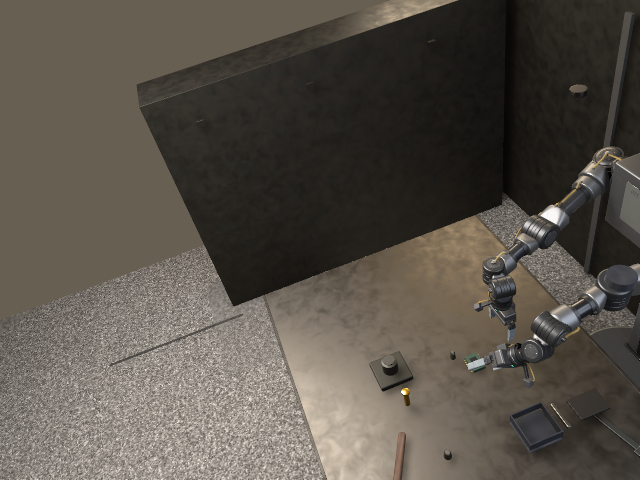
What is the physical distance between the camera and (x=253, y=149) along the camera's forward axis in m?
2.98

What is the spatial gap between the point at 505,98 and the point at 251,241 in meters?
1.83

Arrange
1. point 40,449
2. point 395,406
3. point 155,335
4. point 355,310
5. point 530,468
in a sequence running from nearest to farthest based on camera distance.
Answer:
1. point 530,468
2. point 395,406
3. point 355,310
4. point 40,449
5. point 155,335

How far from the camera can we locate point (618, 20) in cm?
232.3

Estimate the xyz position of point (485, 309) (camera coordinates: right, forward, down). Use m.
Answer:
(0.677, 2.225, 0.284)

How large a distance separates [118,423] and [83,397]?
1.176ft

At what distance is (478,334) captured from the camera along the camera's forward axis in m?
2.14

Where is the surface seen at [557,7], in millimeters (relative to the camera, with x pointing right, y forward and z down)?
(1164, 2664, -1139)

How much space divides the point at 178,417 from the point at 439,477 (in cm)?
178.4

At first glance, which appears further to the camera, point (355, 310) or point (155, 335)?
point (155, 335)

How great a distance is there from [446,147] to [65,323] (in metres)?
2.88

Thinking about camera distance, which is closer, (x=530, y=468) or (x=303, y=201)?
(x=530, y=468)

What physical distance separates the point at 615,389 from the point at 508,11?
2.17m

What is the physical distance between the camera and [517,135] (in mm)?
3458

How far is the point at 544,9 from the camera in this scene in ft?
9.07

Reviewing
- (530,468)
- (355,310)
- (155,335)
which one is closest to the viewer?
(530,468)

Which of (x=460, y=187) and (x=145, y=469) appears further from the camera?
(x=460, y=187)

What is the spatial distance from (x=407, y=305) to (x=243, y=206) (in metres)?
1.28

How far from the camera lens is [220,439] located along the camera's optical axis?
114.93 inches

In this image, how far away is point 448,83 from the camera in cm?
310.9

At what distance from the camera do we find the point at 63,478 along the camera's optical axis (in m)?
2.94

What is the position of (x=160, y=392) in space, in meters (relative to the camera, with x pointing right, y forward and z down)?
(-0.948, 3.233, 0.907)

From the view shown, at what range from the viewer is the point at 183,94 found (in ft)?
8.81
